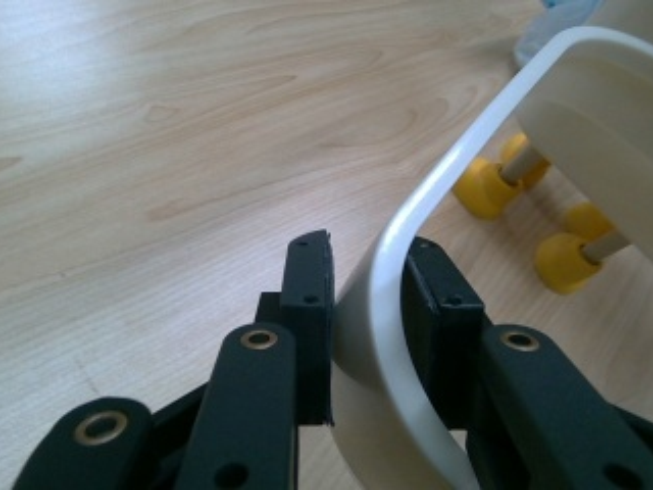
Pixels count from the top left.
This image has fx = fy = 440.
pixel <170, 64> observed depth: 10in.
depth reading for pixel <84, 286>: 7in.
distance camera to pixel <429, 460>: 3in.
foreground pick, pixel <380, 41> vs pixel <323, 88>: Pixel <323, 88>.
pixel <392, 66> observed depth: 14in.
point-to-point distance pixel <429, 460>–pixel <323, 88>: 11in.
